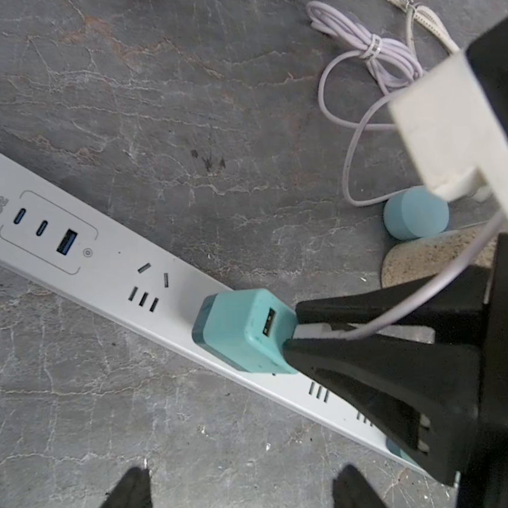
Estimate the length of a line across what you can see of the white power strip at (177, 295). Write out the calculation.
Real size ≈ 4.4 cm
Endpoints: (152, 340), (194, 267)
Size in pixels = √((194 − 152)² + (340 − 267)²) = 84 px
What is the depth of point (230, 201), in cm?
28.2
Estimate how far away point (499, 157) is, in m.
0.092
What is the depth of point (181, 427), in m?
0.245
